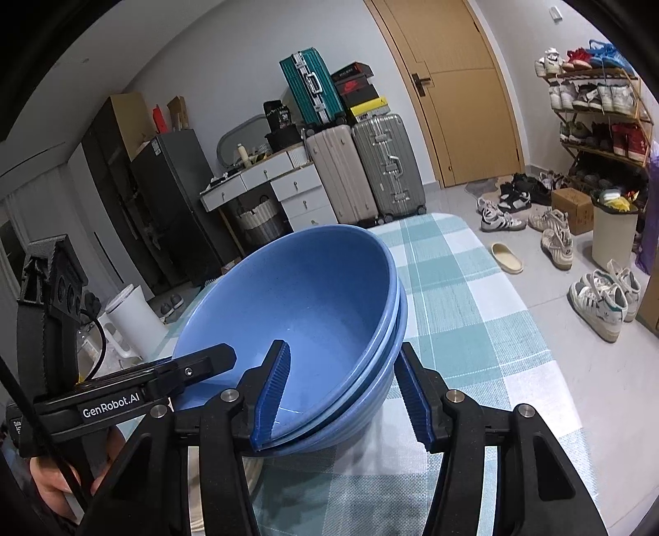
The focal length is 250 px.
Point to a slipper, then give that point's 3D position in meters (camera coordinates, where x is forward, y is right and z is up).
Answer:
[506, 258], at (1.043, 0.803, 0.122)

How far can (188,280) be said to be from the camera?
262.2 cm

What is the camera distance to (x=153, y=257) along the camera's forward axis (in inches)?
95.77

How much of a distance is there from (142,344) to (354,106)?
200.1cm

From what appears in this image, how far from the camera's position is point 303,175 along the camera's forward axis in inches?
71.49

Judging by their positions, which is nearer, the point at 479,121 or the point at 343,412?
the point at 343,412

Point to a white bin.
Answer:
(619, 233)

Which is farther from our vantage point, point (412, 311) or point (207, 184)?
point (207, 184)

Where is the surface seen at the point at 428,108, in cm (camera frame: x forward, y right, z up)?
(186.1, 80.6, 164.3)

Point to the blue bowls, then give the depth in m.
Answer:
(297,297), 0.235 m

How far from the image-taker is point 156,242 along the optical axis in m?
2.32

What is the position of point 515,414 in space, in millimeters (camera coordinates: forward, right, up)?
(60, 57, -43)

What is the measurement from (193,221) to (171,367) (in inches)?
94.58

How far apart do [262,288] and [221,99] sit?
277.7cm

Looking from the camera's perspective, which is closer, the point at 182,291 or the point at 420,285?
the point at 420,285

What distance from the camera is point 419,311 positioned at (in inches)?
12.42

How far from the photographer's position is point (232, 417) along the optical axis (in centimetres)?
6.7

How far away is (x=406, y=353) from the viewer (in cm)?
10.7

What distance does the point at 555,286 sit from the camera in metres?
0.80

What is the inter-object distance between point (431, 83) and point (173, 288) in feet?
12.08
